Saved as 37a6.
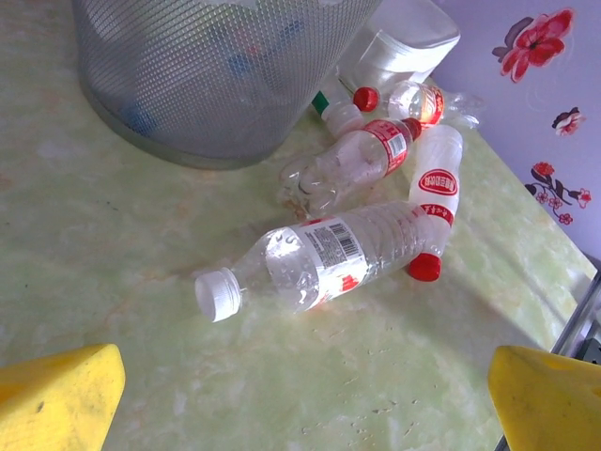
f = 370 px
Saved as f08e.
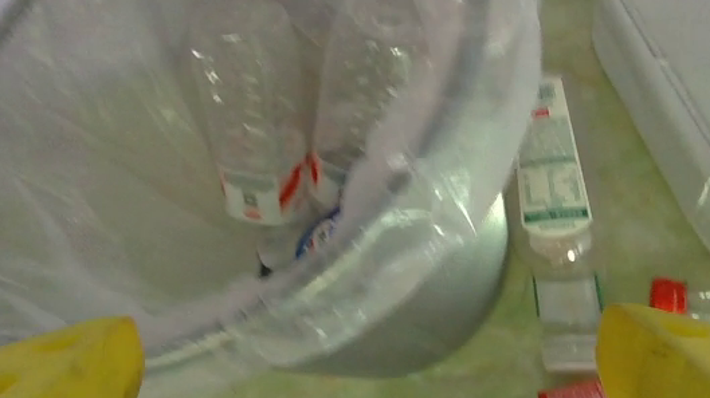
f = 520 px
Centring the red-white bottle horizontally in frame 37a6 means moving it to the left.
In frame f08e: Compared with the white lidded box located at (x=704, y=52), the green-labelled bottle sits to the left in the photo.
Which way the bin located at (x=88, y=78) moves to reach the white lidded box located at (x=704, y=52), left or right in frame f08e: right.
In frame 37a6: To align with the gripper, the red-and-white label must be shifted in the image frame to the left.
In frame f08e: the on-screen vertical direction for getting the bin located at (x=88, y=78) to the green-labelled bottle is down
